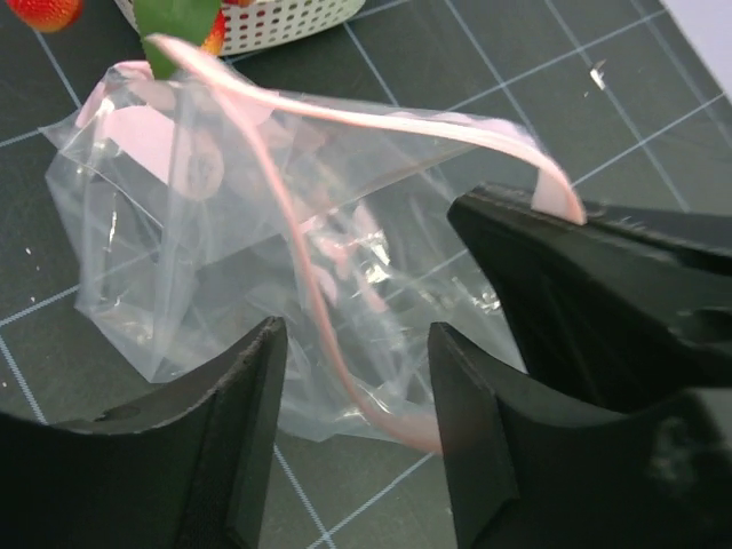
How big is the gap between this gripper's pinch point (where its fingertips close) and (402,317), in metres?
0.175

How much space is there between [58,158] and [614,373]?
13.35 inches

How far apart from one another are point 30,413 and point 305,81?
0.291m

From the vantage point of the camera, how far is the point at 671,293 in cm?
8.2

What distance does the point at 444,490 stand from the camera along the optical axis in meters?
0.307

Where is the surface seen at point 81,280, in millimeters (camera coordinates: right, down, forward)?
(-180, 2, 281)

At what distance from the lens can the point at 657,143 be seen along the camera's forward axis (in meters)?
0.427

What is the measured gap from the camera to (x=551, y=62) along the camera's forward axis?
1.368 ft

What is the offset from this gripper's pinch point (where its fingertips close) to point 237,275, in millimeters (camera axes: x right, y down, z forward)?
(-84, -19, 152)

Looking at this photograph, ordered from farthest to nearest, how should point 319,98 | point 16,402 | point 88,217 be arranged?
point 319,98 > point 88,217 > point 16,402

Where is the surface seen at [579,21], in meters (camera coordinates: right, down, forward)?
(0.209, -0.252, 0.438)

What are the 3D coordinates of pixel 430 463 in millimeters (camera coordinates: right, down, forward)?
(44, 129, 309)

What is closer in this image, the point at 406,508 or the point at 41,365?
the point at 41,365

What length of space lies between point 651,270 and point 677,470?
0.062m

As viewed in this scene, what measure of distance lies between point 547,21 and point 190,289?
0.408 m

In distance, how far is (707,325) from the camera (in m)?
0.074

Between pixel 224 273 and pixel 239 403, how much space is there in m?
0.222

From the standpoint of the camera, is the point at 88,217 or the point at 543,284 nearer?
the point at 543,284

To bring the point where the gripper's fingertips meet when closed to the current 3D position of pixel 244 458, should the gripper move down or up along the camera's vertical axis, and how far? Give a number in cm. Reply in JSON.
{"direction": "down", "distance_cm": 1.9}

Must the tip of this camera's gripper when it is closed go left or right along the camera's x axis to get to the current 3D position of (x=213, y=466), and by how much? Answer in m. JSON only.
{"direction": "left", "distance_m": 0.022}

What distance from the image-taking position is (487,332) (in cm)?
33.5

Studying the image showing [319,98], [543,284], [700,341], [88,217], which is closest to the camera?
[700,341]

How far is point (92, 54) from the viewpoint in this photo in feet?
1.031

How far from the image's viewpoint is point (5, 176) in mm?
283

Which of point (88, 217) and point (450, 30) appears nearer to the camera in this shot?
point (88, 217)

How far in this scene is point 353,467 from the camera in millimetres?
296
